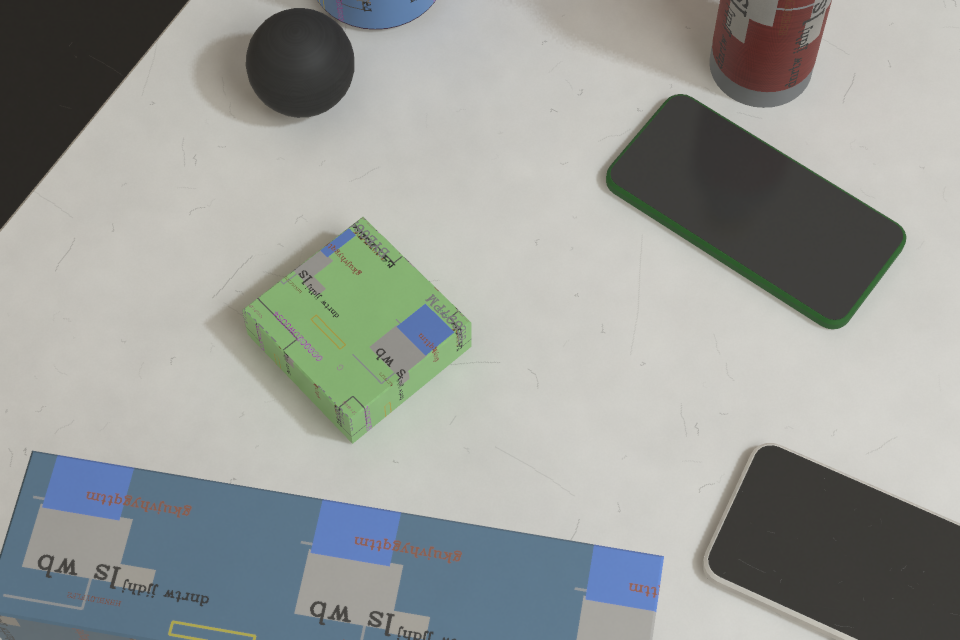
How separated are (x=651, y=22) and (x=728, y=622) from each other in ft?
1.120

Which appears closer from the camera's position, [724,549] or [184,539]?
[184,539]

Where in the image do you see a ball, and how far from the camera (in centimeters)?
[300,62], 98.2 centimeters

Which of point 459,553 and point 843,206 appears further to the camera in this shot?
point 843,206

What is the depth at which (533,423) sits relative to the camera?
948 mm

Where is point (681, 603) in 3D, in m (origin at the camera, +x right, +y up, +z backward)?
(0.094, -0.133, -0.906)

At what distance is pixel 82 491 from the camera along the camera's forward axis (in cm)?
59.6

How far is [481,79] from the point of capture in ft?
3.411

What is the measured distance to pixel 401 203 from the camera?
1005mm

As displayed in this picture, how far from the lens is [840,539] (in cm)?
91.2

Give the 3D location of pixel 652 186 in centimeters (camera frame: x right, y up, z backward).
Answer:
(8.9, 6.9, -100.0)

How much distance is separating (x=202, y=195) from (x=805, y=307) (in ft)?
1.034

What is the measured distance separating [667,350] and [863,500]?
0.401 ft

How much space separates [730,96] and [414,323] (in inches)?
8.86

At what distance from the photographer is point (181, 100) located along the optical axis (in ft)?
3.391

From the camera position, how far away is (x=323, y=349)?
3.067ft

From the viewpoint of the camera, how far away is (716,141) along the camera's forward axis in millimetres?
1012

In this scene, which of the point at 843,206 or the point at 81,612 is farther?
the point at 843,206
